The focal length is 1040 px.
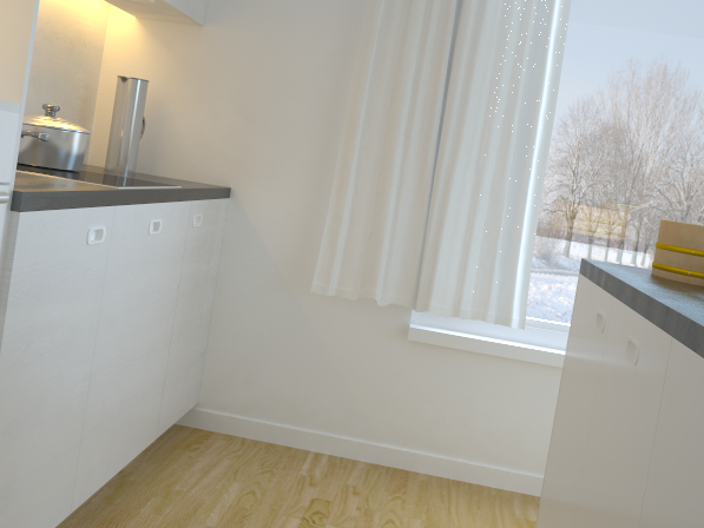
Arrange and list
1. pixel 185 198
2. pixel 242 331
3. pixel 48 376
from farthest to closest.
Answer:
pixel 242 331 → pixel 185 198 → pixel 48 376

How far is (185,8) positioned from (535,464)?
6.92ft

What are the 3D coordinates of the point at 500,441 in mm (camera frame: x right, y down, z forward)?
(549, 659, 3979)

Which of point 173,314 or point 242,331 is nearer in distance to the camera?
point 173,314

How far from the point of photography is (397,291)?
3.88 metres

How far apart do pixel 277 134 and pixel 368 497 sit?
1.38 metres

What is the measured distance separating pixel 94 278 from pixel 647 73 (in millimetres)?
2324

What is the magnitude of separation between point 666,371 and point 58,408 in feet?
4.65

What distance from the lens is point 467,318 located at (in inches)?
151

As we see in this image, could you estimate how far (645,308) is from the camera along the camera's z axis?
1.94 m

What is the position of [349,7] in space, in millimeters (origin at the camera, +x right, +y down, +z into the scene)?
(-9, -966, 3905)

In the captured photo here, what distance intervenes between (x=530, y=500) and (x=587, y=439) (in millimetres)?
1650

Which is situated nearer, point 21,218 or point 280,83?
point 21,218

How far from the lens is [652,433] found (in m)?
1.73

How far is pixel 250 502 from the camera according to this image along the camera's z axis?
3.33 m

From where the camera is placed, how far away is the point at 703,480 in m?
1.40

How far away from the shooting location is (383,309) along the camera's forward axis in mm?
3981

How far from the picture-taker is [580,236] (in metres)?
3.99

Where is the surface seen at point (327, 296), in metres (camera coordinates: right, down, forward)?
(-0.10, 0.12, 4.00)

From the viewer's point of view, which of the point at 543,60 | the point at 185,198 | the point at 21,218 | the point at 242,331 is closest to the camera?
the point at 21,218

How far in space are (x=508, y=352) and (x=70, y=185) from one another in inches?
77.5

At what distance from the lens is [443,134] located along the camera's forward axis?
3.81 m

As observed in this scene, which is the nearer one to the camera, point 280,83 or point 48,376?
point 48,376
